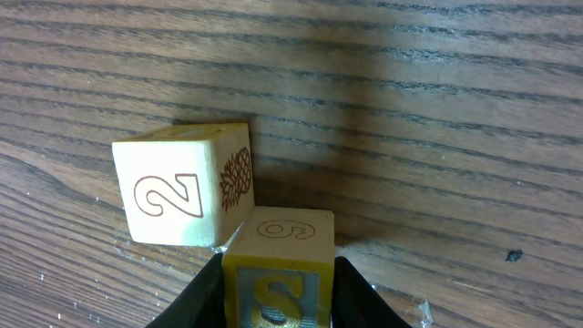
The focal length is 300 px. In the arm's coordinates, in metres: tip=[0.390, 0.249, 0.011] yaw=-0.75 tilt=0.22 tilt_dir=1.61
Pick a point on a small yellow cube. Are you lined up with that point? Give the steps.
Small yellow cube: pixel (277, 260)
Spot straight below the gripper: (288, 271)
Gap right in the picture: about 0.000 m
Gap up in the picture: about 0.015 m
Picture right, in the arm's axes = (cos(yaw), sin(yaw)) = (cos(-0.75), sin(-0.75)) = (0.732, -0.682)
Picture up, in the arm's axes = (-sin(yaw), cos(yaw)) = (0.682, 0.732)
Move = gap right * picture right + gap up * picture up = 0.000 * (0.732, -0.682) + 0.015 * (0.682, 0.732) = (0.010, 0.011) m
New position = tip + move = (0.390, 0.249) + (0.010, 0.011) = (0.400, 0.260) m
Length of the move = sqrt(0.010^2 + 0.011^2) = 0.015 m
Lined up (within 0.02 m)? 0.015 < 0.02, so yes
